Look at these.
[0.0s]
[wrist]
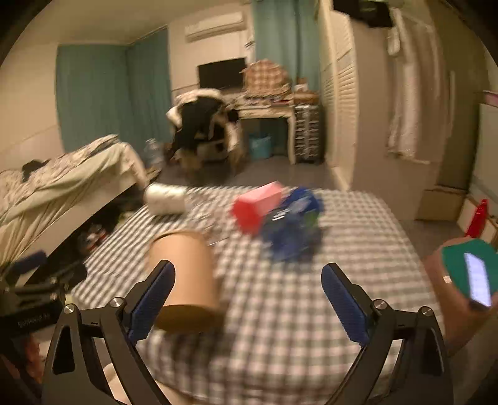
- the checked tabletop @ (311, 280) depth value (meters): 0.21
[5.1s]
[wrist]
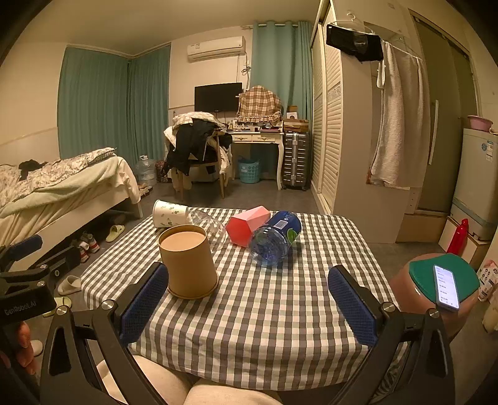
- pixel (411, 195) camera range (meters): 1.00
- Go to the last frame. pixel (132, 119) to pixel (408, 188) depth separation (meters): 1.81
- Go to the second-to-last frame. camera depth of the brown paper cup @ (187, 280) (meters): 0.15
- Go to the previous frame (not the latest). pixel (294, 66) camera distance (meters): 1.87
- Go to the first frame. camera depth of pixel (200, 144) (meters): 1.66
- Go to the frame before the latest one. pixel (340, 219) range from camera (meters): 0.31
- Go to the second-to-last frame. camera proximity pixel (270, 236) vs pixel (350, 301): pixel (350, 301)
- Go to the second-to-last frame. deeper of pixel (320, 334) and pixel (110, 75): pixel (110, 75)
